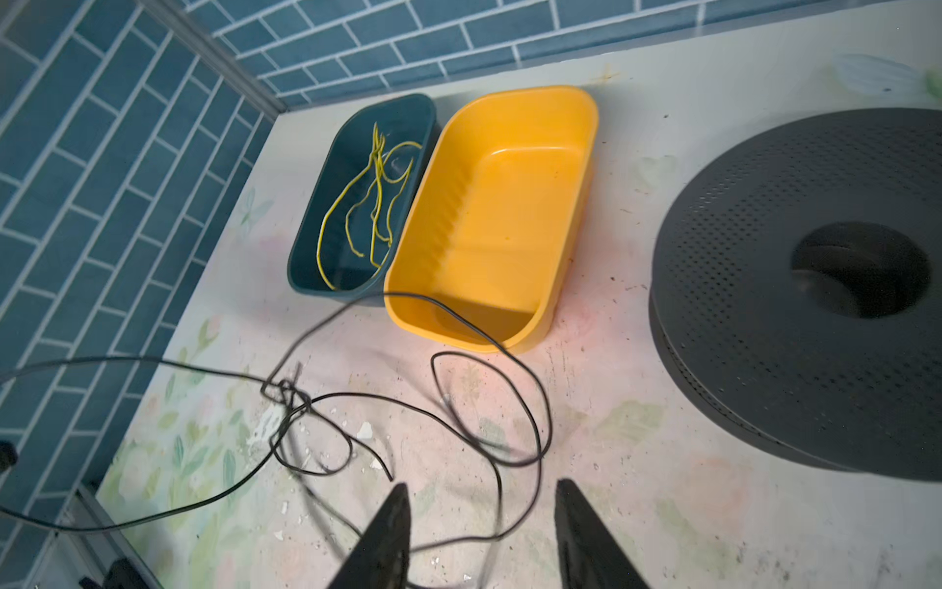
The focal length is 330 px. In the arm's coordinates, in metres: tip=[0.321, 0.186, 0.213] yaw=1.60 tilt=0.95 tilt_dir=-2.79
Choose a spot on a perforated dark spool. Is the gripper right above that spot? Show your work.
Perforated dark spool: pixel (764, 306)
Going straight down, the gripper lands at: (580, 475)
Error right in the picture ≈ 0.126 m
Error up in the picture ≈ 0.085 m
Picture right, in the arm's axes = (cos(yaw), sin(yaw)) = (cos(1.60), sin(1.60)) = (-0.029, 1.000)
Picture up, in the arm's axes = (-sin(yaw), cos(yaw)) = (-1.000, -0.029)
Move = error right × picture right + error up × picture up = 0.126 × (-0.029, 1.000) + 0.085 × (-1.000, -0.029) = (-0.089, 0.124) m
New position = tip + move = (0.321, 0.186) + (-0.089, 0.124) = (0.232, 0.310) m
Distance to move = √((-0.089)² + 0.124²) = 0.153 m
Lined up (within 0.02 m)? 0.153 ≥ 0.02, so no
